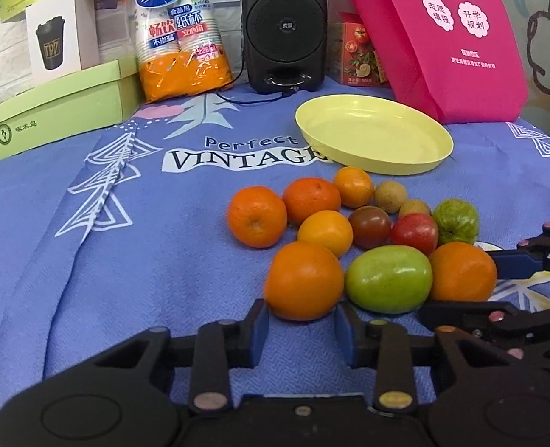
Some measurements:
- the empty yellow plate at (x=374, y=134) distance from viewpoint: 35.1 cm
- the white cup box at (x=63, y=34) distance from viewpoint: 33.8 cm
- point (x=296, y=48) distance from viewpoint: 42.4 cm
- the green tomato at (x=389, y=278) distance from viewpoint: 15.0 cm
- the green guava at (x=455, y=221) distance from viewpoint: 18.6 cm
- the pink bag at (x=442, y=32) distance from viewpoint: 37.1 cm
